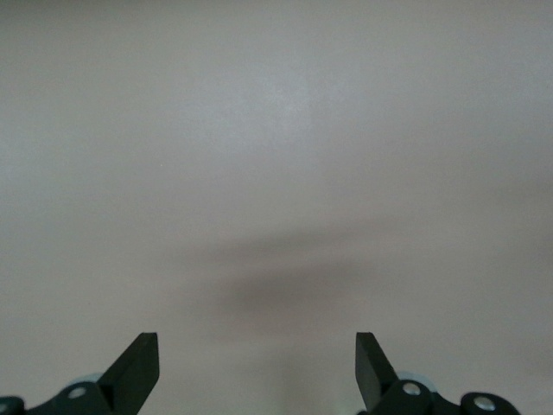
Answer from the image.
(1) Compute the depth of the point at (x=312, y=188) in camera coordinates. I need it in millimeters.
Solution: 585mm
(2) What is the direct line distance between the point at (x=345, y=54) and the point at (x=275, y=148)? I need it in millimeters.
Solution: 191mm
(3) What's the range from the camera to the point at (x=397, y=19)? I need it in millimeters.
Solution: 540mm
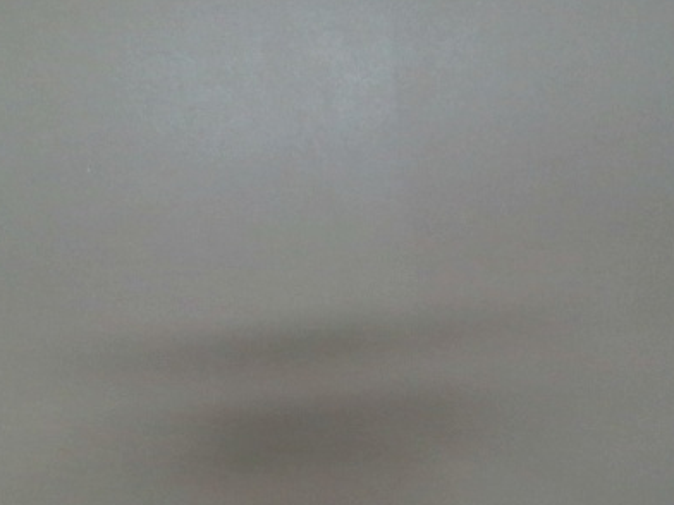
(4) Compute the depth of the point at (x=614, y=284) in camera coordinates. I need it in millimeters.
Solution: 594mm
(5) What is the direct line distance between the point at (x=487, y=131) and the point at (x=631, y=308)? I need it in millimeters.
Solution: 204mm
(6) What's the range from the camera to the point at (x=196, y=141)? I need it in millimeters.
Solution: 571mm
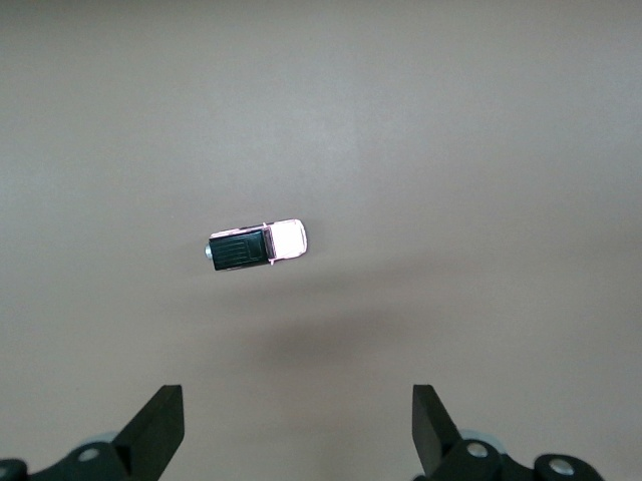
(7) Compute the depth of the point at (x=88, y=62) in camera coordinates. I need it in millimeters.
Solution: 512mm
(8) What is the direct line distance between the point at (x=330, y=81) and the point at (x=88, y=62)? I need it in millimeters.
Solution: 322mm
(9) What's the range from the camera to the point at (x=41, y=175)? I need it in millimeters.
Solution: 529mm
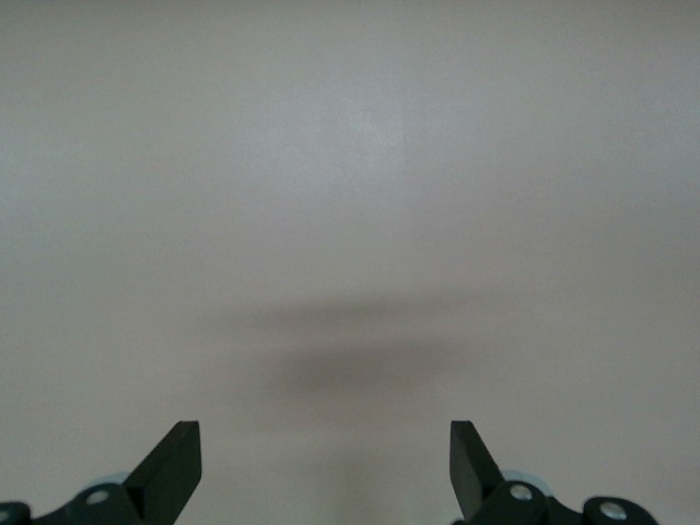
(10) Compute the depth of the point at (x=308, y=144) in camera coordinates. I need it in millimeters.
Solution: 564mm
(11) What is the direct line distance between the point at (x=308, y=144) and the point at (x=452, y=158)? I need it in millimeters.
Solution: 192mm
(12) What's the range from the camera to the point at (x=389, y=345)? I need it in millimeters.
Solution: 606mm
